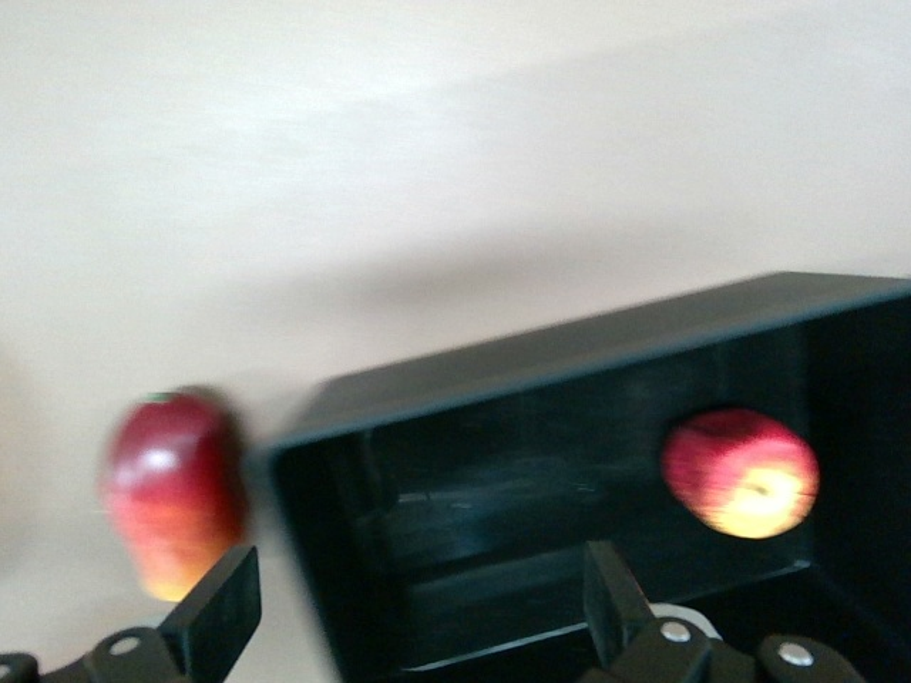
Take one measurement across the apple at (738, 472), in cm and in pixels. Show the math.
Physical size ≈ 6.8 cm
Opposite edges: (711, 527), (766, 418)
Apparent size = sqrt((766 - 711)^2 + (527 - 418)^2) = 122 px
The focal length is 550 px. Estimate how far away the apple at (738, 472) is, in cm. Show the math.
Depth = focal length * physical size / apparent size = 550 * 6.8 / 122 = 30.7 cm
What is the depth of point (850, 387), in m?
0.313
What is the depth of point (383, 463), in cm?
34.0
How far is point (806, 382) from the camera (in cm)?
34.8
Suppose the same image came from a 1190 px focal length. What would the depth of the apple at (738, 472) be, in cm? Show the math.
Depth = focal length * physical size / apparent size = 1190 * 6.8 / 122 = 66.3 cm
